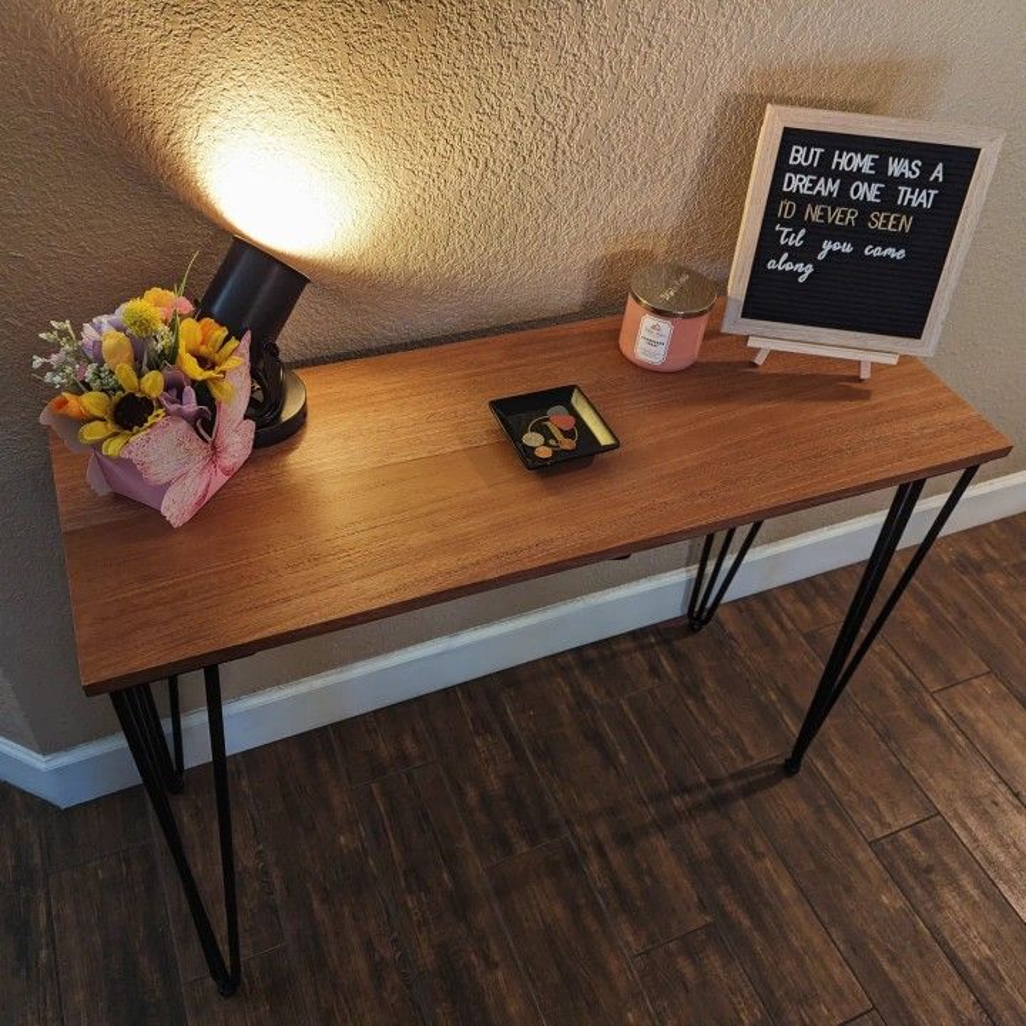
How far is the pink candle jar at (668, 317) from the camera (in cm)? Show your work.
Opposite edges: (678, 264), (652, 371)
Actual span: about 15.9 cm
Span in pixels = sqrt((678 - 652)^2 + (371 - 264)^2) = 110 px
Focal length: about 910 px
Depth = focal length * actual span / span in pixels = 910 * 15.9 / 110 = 131.5 cm
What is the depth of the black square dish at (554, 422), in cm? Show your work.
Opposite edges: (489, 402), (619, 446)
Actual span: about 18.5 cm
Span in pixels = sqrt((619 - 489)^2 + (446 - 402)^2) = 137 px
Depth = focal length * actual span / span in pixels = 910 * 18.5 / 137 = 122.9 cm
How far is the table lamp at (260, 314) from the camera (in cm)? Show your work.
Opposite edges: (257, 248), (255, 447)
Actual span: about 23.8 cm
Span in pixels = sqrt((257 - 255)^2 + (447 - 248)^2) = 199 px
Depth = focal length * actual span / span in pixels = 910 * 23.8 / 199 = 108.8 cm
